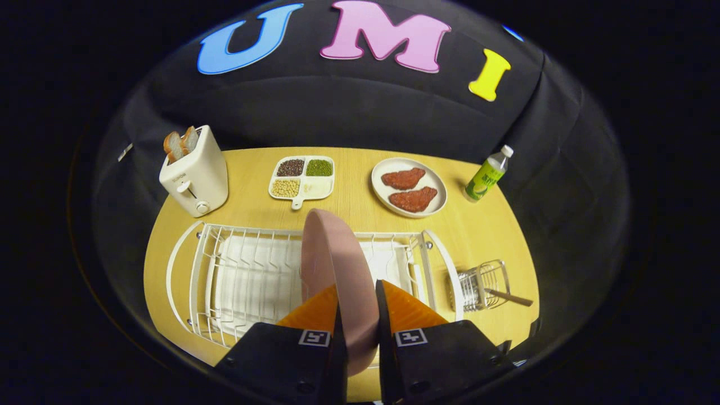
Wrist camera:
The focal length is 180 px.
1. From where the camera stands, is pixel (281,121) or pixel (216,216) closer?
pixel (216,216)
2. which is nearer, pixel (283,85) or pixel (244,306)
pixel (244,306)
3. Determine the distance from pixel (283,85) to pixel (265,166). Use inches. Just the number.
10
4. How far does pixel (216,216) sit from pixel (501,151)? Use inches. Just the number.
27
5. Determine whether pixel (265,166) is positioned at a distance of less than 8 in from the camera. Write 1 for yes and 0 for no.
0
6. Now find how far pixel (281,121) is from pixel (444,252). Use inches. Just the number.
22
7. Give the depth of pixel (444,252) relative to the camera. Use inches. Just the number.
9
